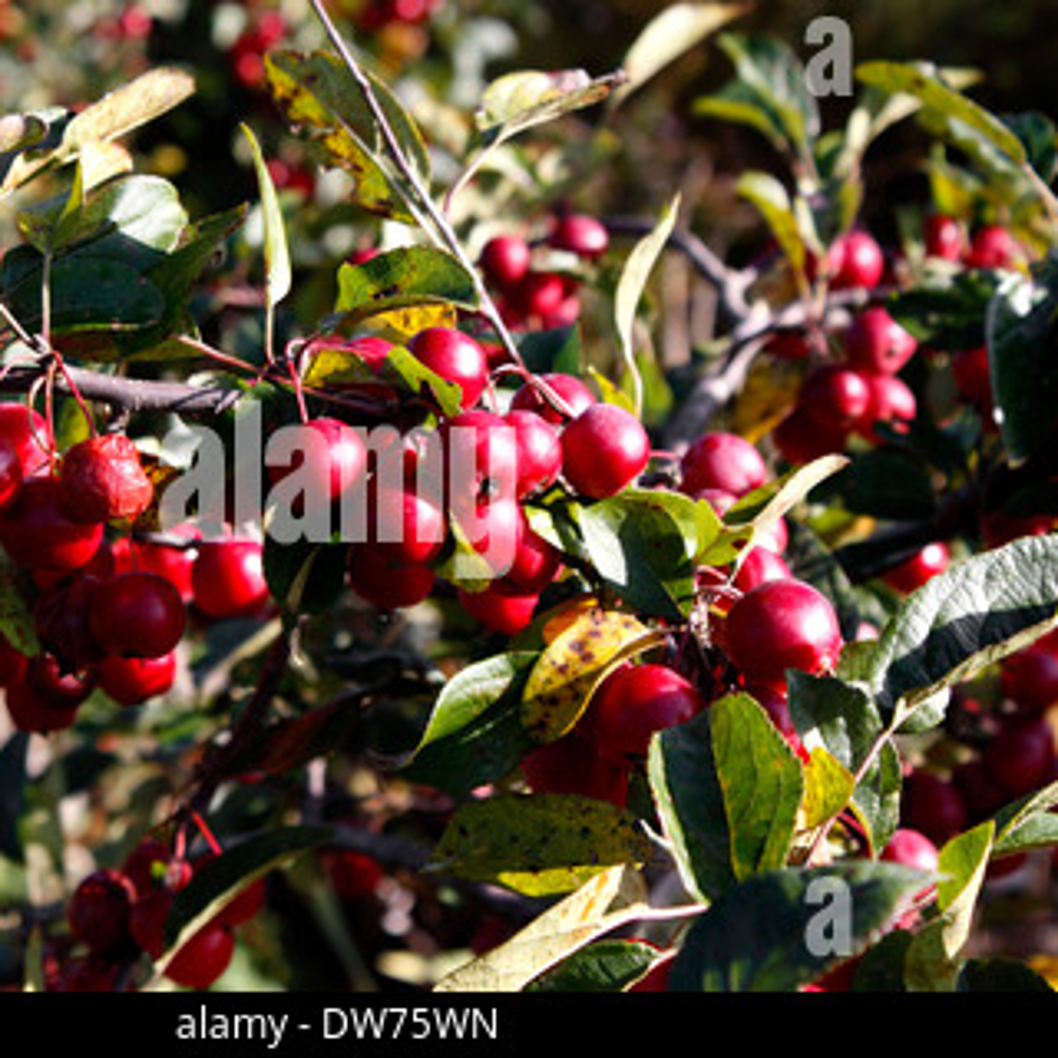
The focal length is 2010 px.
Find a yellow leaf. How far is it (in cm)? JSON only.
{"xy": [576, 662], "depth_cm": 37.6}
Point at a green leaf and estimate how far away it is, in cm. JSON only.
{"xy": [791, 927], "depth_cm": 31.2}
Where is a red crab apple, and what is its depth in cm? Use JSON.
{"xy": [781, 633], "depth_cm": 36.1}
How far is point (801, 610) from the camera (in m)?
0.361
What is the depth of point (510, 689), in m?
0.384
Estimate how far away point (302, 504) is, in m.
0.381
